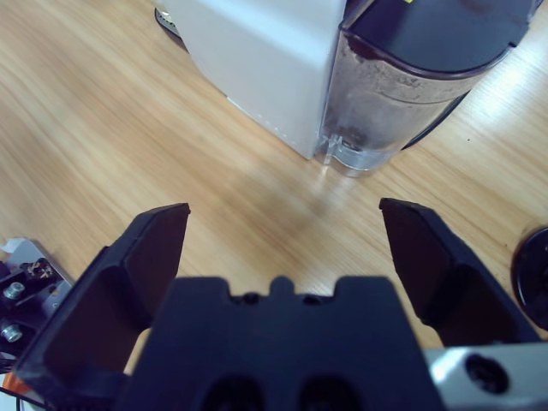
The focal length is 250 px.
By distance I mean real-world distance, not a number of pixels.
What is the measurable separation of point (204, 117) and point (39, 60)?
10.17 inches

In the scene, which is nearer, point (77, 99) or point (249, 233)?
point (249, 233)

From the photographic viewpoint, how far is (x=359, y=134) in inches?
7.62

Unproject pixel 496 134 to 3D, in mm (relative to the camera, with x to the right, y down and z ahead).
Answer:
(242, -94, 282)

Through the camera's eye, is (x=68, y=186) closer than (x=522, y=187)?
No

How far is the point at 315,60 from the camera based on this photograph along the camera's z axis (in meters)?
0.14

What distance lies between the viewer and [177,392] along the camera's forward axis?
41mm

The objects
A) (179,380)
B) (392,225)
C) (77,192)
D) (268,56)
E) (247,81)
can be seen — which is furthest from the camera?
(77,192)

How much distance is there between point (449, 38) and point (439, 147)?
193mm

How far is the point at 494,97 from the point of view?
288mm

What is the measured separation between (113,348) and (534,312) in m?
0.35

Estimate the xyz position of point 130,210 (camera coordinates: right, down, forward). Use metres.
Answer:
(-0.173, -0.009, 0.292)

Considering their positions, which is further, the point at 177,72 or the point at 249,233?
the point at 177,72

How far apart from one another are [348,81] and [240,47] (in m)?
0.09

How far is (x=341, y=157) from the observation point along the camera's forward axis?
0.25 meters

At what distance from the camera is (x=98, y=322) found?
0.07 m

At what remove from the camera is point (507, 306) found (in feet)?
0.21

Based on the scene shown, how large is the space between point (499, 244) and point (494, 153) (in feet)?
0.33

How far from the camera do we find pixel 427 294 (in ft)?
0.29

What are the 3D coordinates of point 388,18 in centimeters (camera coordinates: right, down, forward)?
(5.1, -9.5, 12.0)

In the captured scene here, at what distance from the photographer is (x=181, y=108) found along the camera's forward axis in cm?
30.8

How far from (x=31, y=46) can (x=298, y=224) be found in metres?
0.45

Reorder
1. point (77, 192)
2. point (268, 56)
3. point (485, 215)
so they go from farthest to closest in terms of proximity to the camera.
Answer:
point (77, 192) → point (485, 215) → point (268, 56)
